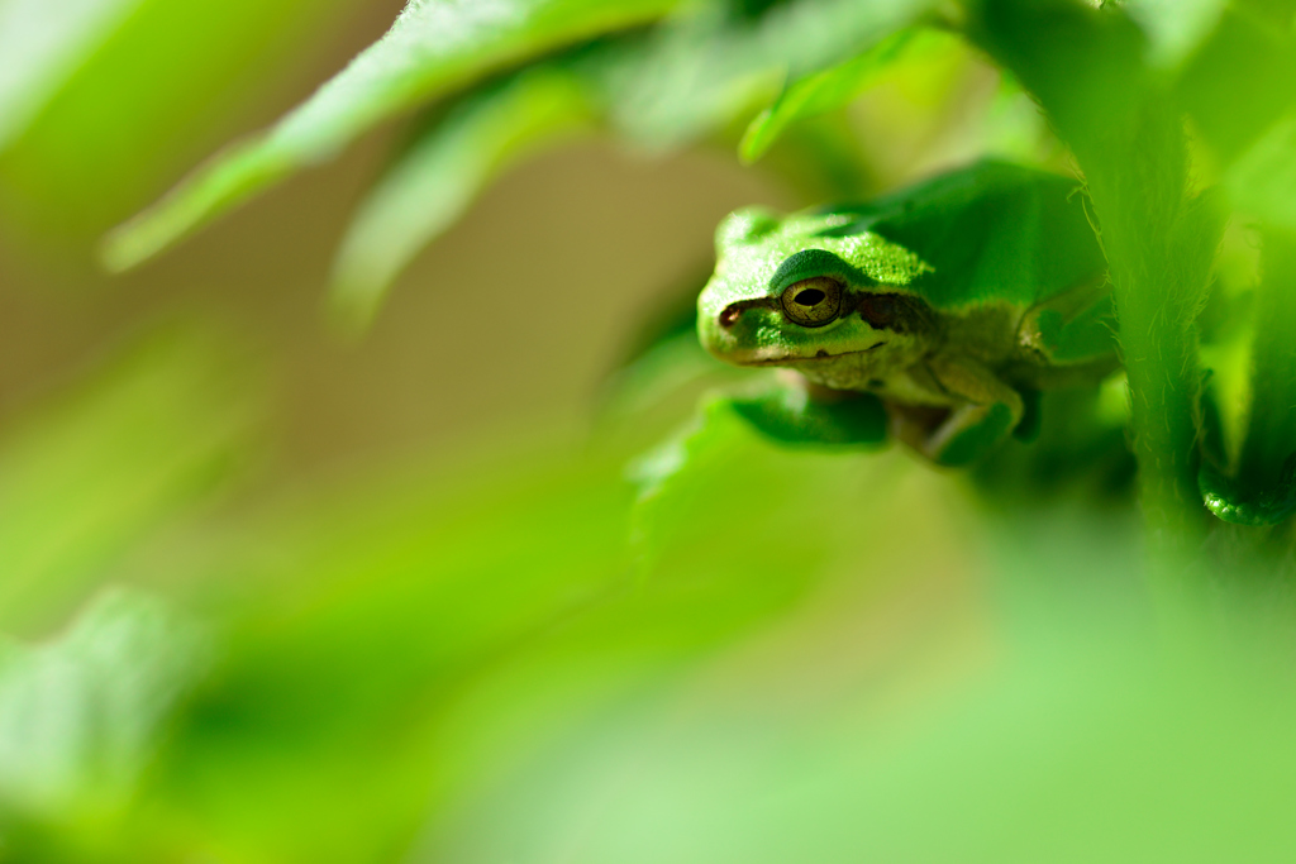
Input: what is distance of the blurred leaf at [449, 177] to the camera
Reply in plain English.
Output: Around 12.4 centimetres.
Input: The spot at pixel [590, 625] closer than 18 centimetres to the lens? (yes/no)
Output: yes
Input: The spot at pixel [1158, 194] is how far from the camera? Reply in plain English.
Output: 7.6 centimetres or so.
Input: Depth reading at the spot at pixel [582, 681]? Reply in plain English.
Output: It's 10.8 centimetres away.
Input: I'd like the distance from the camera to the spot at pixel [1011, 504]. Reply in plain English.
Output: About 10.3 centimetres from the camera.
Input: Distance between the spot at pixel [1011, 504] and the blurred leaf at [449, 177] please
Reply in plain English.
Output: It comes to 4.7 centimetres.
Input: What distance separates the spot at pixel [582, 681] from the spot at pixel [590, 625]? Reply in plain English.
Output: Just about 0.7 centimetres.
